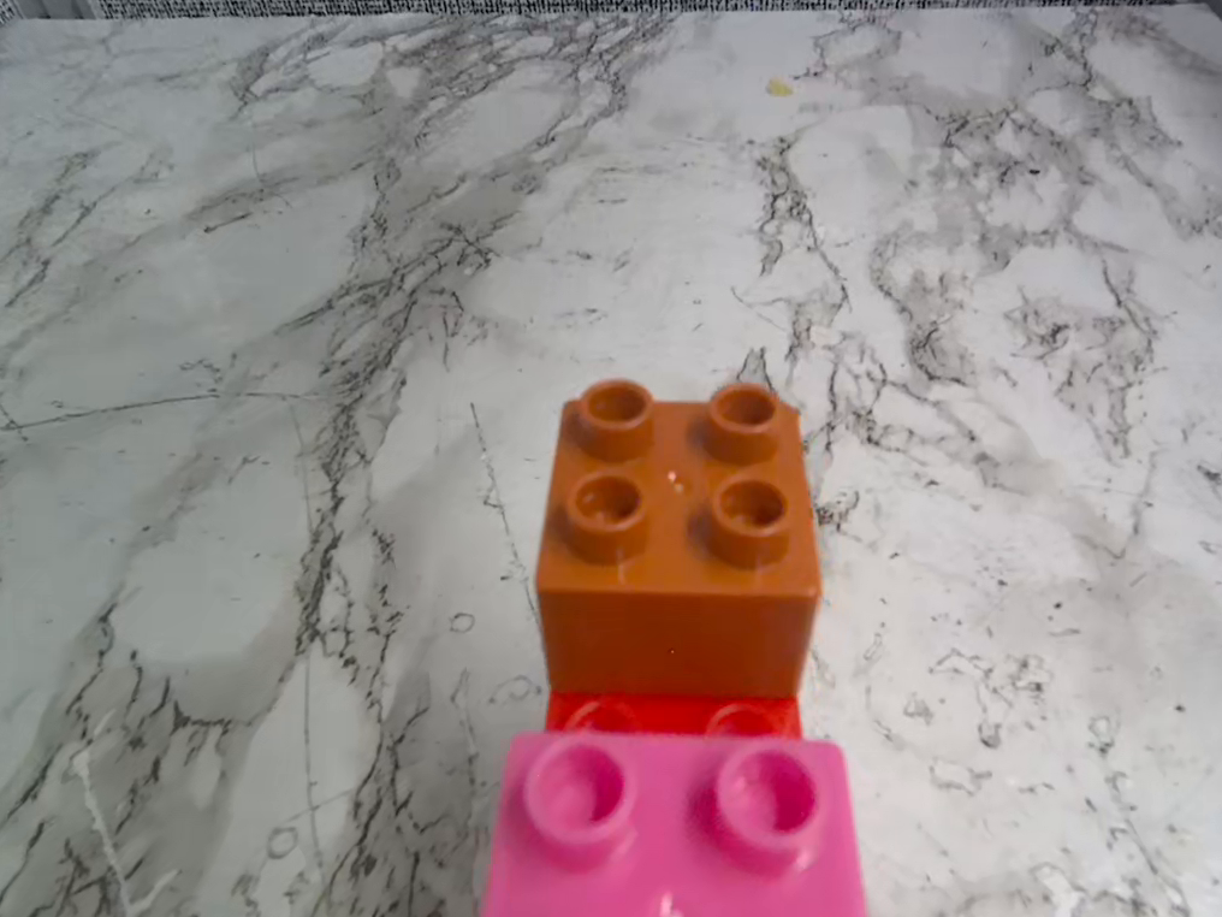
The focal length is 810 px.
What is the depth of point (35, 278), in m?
0.26
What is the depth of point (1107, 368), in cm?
21.2
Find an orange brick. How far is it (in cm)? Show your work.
Pixel: (677, 555)
Endpoints: (542, 535), (815, 543)
Size in the image = sqrt((815 - 542)^2 + (543 - 535)^2) = 273 px
True size: about 3.0 cm
Depth = focal length * true size / size in the image = 810 * 3.0 / 273 = 8.9 cm
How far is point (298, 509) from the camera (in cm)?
18.9
